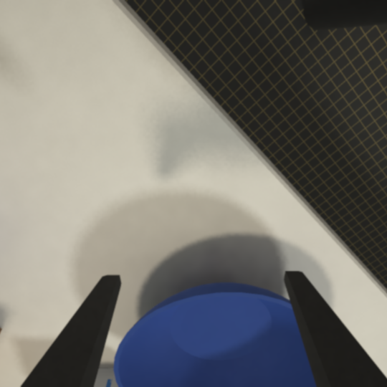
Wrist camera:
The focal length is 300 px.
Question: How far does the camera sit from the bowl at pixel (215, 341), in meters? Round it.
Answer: Looking through the camera, the bowl at pixel (215, 341) is about 0.23 meters away.

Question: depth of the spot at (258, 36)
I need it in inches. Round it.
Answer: From the viewpoint of this photo, the spot at (258, 36) is 27 inches away.

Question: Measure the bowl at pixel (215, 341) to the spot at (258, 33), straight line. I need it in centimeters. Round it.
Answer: Straight-line distance, the bowl at pixel (215, 341) to the spot at (258, 33): 68 centimeters.

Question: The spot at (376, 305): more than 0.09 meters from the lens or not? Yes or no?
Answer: Yes.

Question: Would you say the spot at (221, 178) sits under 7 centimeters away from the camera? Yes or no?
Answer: No.

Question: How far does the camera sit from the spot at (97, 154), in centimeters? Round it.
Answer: The spot at (97, 154) lies at roughly 17 centimeters from the camera.

